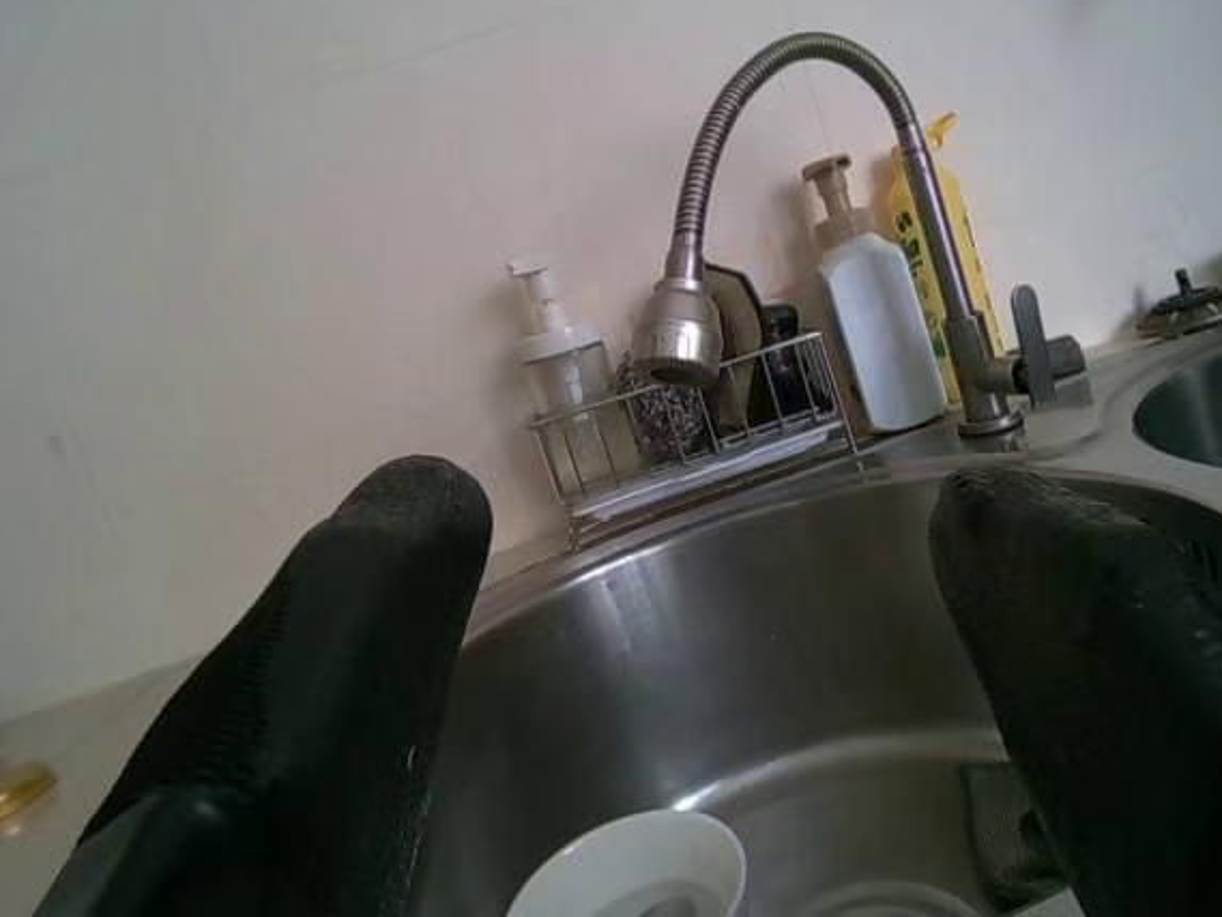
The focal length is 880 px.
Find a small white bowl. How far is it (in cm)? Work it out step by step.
Location: (662, 862)
Edges: (546, 863), (744, 863)
Span in pixels = 744 - 546 = 198 px
True span ≈ 10.0 cm
Distance from the camera = focal length · true span / span in pixels = 880 · 10.0 / 198 = 44.4 cm
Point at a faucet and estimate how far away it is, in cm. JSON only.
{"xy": [677, 342], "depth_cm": 37.5}
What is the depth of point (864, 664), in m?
0.521
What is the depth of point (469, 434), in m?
0.615
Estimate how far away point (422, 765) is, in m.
0.081
